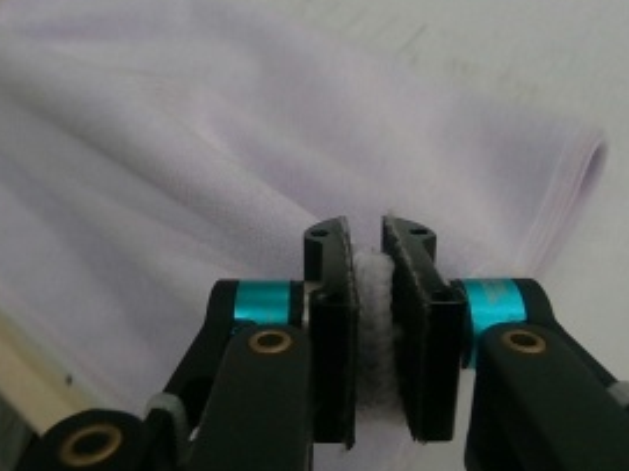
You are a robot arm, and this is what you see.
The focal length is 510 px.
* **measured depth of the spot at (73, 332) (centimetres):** 16.7
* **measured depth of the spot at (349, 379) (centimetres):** 7.8
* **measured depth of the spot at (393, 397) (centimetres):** 8.9
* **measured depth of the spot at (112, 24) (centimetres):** 28.5
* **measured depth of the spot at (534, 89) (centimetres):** 22.2
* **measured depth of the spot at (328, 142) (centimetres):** 20.4
